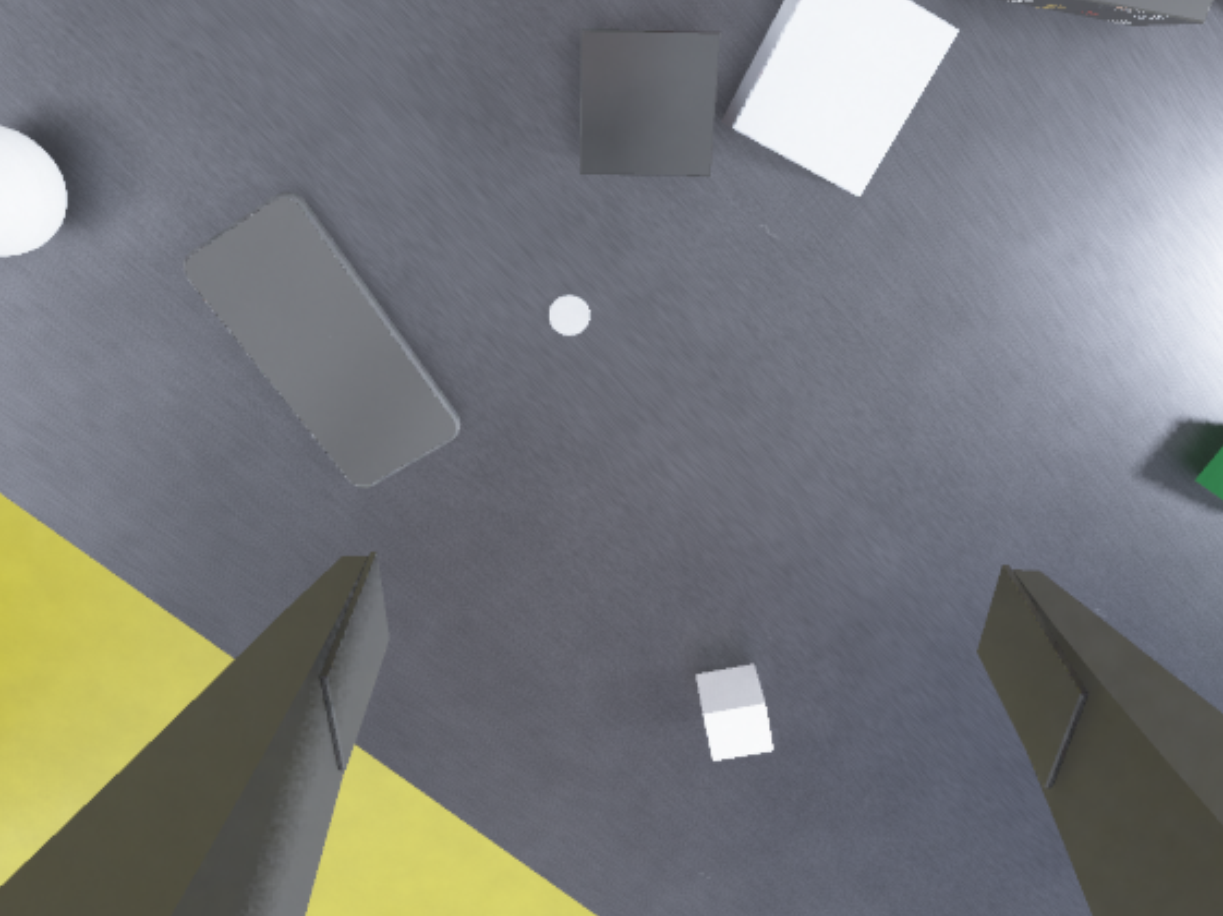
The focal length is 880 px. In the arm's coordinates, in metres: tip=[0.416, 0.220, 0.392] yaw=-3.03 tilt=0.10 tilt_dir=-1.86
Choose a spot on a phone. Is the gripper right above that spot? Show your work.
Phone: at (321, 339)
Where the gripper would land: (608, 199)
Error right in the picture ≈ -0.143 m
Error up in the picture ≈ -0.067 m
Picture right, in the arm's axes = (cos(yaw), sin(yaw)) = (cos(-3.03), sin(-3.03)) = (-0.994, -0.111)
Picture up, in the arm's axes = (-sin(yaw), cos(yaw)) = (0.111, -0.994)
Move = error right · picture right + error up · picture up = -0.143 · (-0.994, -0.111) + (-0.067) · (0.111, -0.994) = (0.135, 0.082) m
New position = tip + move = (0.416, 0.220) + (0.135, 0.082) = (0.551, 0.302) m
Length of the move = √(0.135² + 0.082²) = 0.158 m
Lined up (within 0.02 m)? 0.158 ≥ 0.02, so no
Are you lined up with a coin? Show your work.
Coin: at (570, 315)
Where the gripper would land: (608, 199)
Error right in the picture ≈ -0.019 m
Error up in the picture ≈ -0.056 m
Picture right, in the arm's axes = (cos(yaw), sin(yaw)) = (cos(-3.03), sin(-3.03)) = (-0.994, -0.111)
Picture up, in the arm's axes = (-sin(yaw), cos(yaw)) = (0.111, -0.994)
Move = error right · picture right + error up · picture up = -0.019 · (-0.994, -0.111) + (-0.056) · (0.111, -0.994) = (0.013, 0.058) m
New position = tip + move = (0.416, 0.220) + (0.013, 0.058) = (0.429, 0.278) m
Length of the move = √(0.013² + 0.058²) = 0.059 m
Lined up (within 0.02 m)? 0.059 ≥ 0.02, so no
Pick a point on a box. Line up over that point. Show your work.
Box: at (838, 73)
Where the gripper would land: (608, 199)
Error right in the picture ≈ 0.095 m
Error up in the picture ≈ 0.057 m
Picture right, in the arm's axes = (cos(yaw), sin(yaw)) = (cos(-3.03), sin(-3.03)) = (-0.994, -0.111)
Picture up, in the arm's axes = (-sin(yaw), cos(yaw)) = (0.111, -0.994)
Move = error right · picture right + error up · picture up = 0.095 · (-0.994, -0.111) + 0.057 · (0.111, -0.994) = (-0.088, -0.067) m
New position = tip + move = (0.416, 0.220) + (-0.088, -0.067) = (0.328, 0.153) m
Length of the move = √((-0.088)² + (-0.067)²) = 0.111 m
Lined up already (within 0.02 m)? 0.111 ≥ 0.02, so no
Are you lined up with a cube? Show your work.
Cube: at (733, 712)
Where the gripper would land: (608, 199)
Error right in the picture ≈ 0.074 m
Error up in the picture ≈ -0.282 m
Picture right, in the arm's axes = (cos(yaw), sin(yaw)) = (cos(-3.03), sin(-3.03)) = (-0.994, -0.111)
Picture up, in the arm's axes = (-sin(yaw), cos(yaw)) = (0.111, -0.994)
Move = error right · picture right + error up · picture up = 0.074 · (-0.994, -0.111) + (-0.282) · (0.111, -0.994) = (-0.105, 0.272) m
New position = tip + move = (0.416, 0.220) + (-0.105, 0.272) = (0.311, 0.492) m
Length of the move = √((-0.105)² + 0.272²) = 0.292 m
Lined up (within 0.02 m)? 0.292 ≥ 0.02, so no
